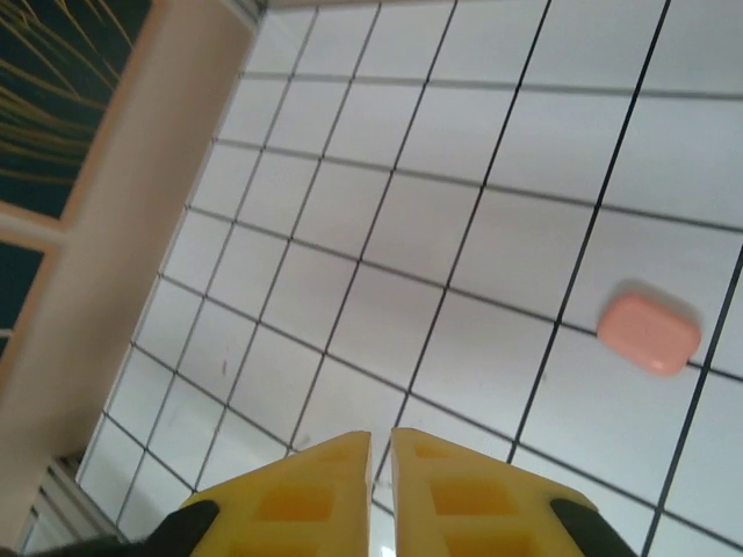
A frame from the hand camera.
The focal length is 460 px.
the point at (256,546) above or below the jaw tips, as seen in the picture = below
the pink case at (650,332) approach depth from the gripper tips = 198 millimeters
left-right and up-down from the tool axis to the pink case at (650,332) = 189 millimeters to the right and 97 millimeters down
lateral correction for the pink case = right
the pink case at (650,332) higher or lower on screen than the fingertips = higher
